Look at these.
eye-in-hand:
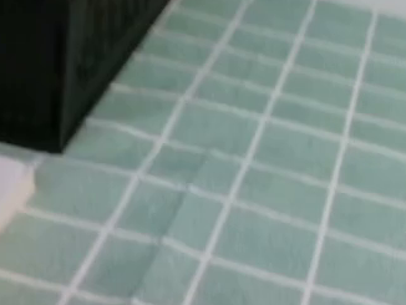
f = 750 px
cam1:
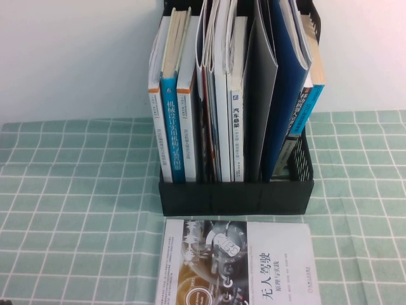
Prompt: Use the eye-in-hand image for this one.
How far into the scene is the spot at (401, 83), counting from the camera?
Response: 49.8 cm

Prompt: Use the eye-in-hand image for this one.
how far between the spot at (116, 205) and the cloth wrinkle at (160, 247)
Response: 3.4 cm

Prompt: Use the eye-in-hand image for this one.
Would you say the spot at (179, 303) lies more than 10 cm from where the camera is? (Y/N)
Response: Y

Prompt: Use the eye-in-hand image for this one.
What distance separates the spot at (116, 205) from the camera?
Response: 36.0 cm

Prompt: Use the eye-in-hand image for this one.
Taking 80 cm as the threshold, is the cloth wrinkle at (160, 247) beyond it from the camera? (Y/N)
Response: N

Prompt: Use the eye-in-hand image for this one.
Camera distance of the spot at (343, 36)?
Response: 54.0 cm

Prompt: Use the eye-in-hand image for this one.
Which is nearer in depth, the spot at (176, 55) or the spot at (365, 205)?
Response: the spot at (365, 205)

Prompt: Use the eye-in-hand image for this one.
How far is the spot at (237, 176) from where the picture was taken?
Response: 39.2 cm

